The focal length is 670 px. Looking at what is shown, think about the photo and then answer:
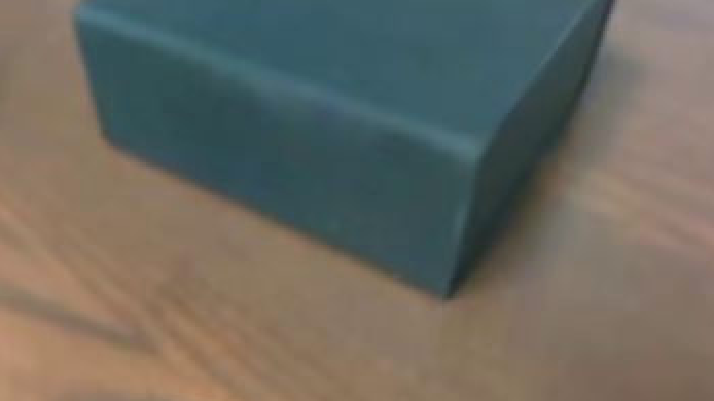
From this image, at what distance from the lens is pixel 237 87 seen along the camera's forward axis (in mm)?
274

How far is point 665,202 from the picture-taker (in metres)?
0.340

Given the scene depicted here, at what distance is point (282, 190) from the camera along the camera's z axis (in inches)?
11.80

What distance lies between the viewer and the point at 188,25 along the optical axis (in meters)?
0.288

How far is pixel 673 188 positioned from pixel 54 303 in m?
0.296

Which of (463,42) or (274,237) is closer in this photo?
(463,42)

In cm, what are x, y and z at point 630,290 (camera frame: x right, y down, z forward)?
(11.3, 3.9, 29.8)

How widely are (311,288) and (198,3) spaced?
0.454 feet

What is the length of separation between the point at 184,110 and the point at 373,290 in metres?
0.118

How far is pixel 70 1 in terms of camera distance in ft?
1.560

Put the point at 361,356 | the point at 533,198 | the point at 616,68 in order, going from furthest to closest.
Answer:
the point at 616,68, the point at 533,198, the point at 361,356

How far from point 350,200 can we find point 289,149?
0.033 m

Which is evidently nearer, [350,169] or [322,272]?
[350,169]

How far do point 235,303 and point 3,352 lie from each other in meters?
0.099

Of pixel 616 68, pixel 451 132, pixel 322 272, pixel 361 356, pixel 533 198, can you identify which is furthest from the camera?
pixel 616 68

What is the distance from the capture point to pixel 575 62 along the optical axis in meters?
0.330

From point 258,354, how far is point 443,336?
75mm

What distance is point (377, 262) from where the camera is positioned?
0.295 meters

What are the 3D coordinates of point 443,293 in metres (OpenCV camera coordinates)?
(0.035, 0.039, 0.285)

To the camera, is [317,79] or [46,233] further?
[46,233]

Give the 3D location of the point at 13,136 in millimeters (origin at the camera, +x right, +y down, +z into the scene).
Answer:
(-195, -37, 357)

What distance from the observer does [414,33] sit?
0.284m

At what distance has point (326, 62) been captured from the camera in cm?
26.8
